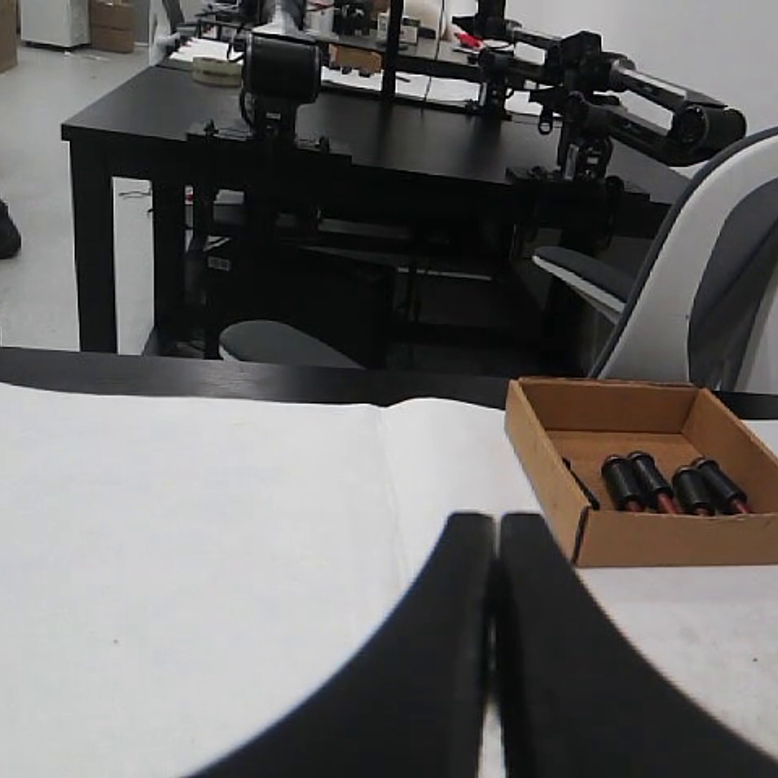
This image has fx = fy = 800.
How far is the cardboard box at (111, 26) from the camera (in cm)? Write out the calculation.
Real size: about 23.9 cm
Edge pixels: (89, 26), (133, 26)
Size in pixels = 133 - 89 = 44 px
Depth = focal length * real size / size in pixels = 800 * 23.9 / 44 = 434.5 cm
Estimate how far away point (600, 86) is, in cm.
114.3
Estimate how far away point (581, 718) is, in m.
0.07
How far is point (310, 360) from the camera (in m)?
0.75
